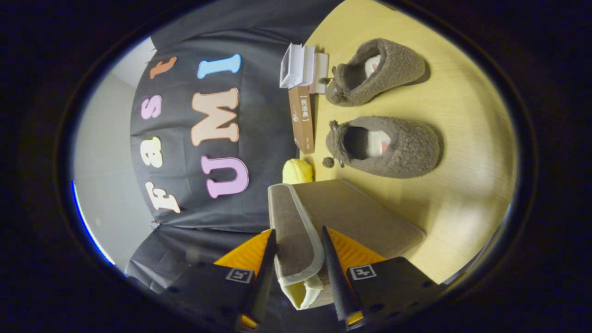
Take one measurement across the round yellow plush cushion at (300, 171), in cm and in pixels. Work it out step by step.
Actual size ≈ 11.3 cm
Opposite edges: (282, 171), (312, 171)
Apparent size = 312 − 282 = 30 px
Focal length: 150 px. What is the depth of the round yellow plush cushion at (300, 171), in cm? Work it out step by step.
Distance from the camera = focal length × actual size / apparent size = 150 × 11.3 / 30 = 56.5 cm
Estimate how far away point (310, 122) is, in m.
0.500
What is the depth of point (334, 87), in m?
0.211
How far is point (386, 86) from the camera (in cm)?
14.0
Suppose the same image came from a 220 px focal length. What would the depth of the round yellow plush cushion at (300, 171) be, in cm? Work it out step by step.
Distance from the camera = focal length × actual size / apparent size = 220 × 11.3 / 30 = 82.9 cm
